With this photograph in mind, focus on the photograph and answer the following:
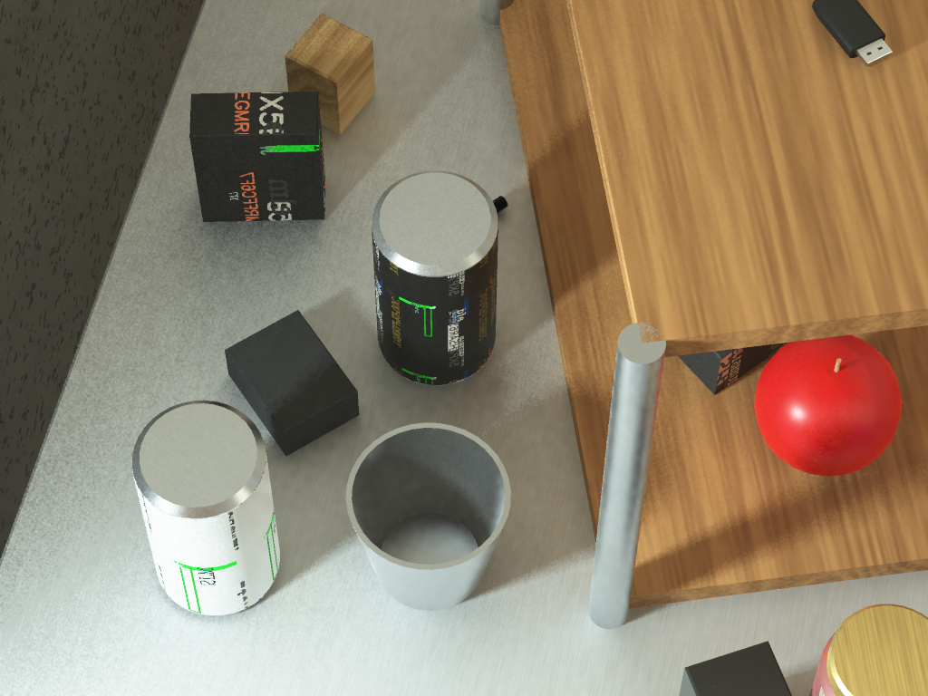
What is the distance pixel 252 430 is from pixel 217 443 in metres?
0.019

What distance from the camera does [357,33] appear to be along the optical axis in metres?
1.449

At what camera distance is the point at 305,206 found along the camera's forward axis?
1.434 metres

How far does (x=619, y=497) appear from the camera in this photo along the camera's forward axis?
1187 mm

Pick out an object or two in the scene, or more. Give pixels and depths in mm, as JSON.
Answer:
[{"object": "plug", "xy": [853, 30], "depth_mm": 1160}, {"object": "block", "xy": [333, 70], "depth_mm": 1436}]

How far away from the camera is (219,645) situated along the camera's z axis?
131.2 centimetres

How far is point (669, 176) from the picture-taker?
1128 mm

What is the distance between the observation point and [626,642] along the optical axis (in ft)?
4.310

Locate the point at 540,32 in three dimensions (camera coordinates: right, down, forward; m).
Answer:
(0.046, -0.189, 1.499)

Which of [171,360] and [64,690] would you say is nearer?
[64,690]

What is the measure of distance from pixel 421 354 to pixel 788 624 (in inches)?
9.60

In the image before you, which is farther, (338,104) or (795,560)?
(338,104)

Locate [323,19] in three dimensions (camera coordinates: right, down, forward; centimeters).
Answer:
(-8.1, -19.1, 145.5)

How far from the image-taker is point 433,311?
1.319 meters

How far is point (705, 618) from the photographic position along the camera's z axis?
132.1 centimetres

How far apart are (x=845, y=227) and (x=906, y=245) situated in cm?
2.8

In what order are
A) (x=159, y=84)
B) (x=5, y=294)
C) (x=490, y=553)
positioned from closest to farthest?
(x=490, y=553), (x=5, y=294), (x=159, y=84)

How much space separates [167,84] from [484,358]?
1.965 ft
